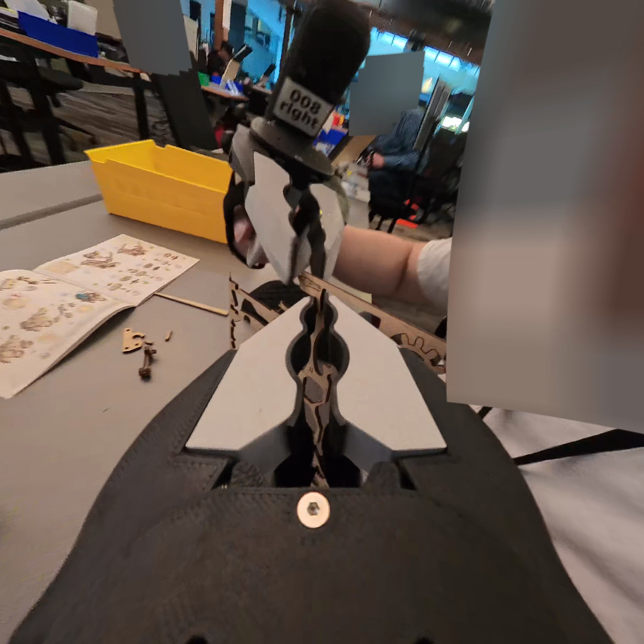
depth to the open instruction booklet near 69,296 (cm): 31.8
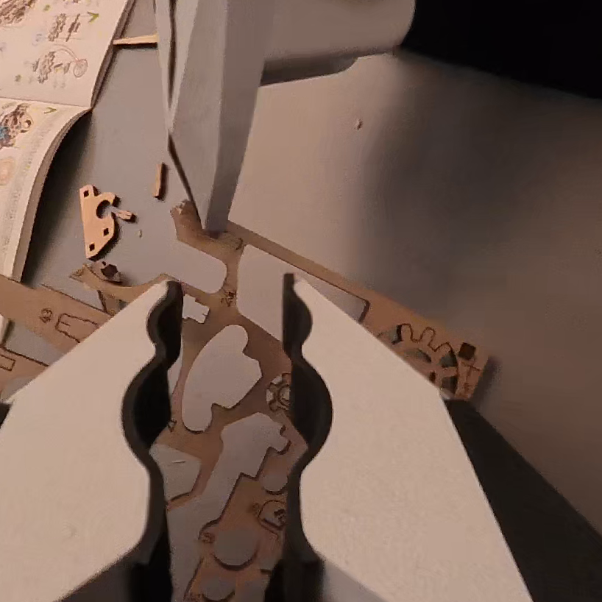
depth to the open instruction booklet near 19,90 (cm): 32.0
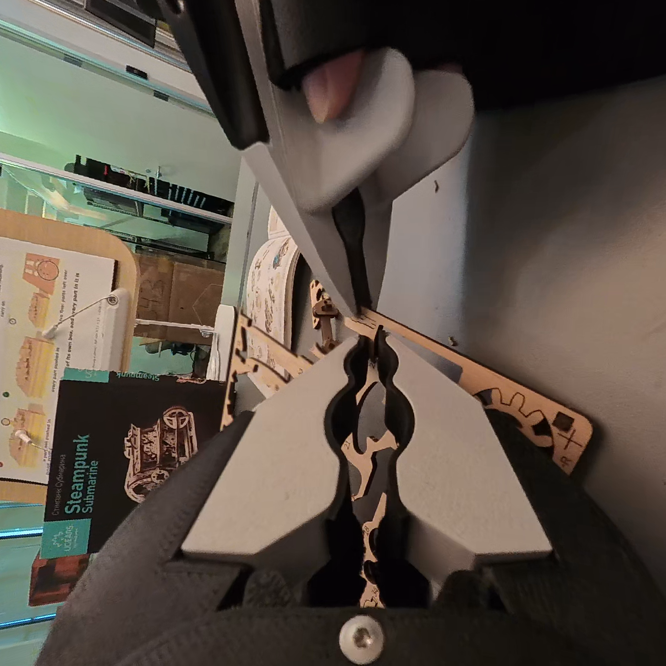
depth to the thin laser-cut wooden sheet near 526,414 (cm): 10.1
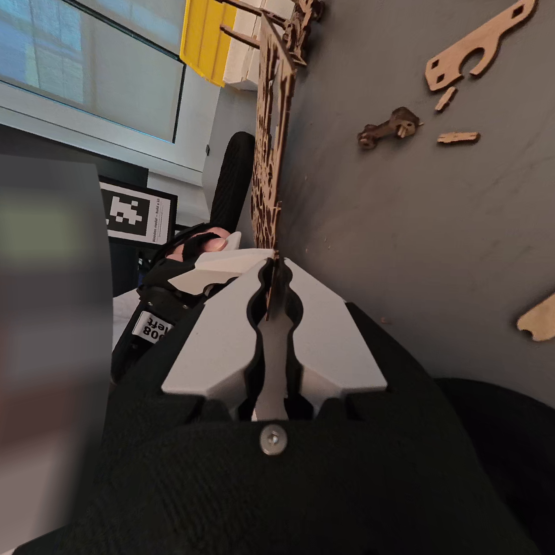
depth to the flat bracket near 468,51 (cm): 10.2
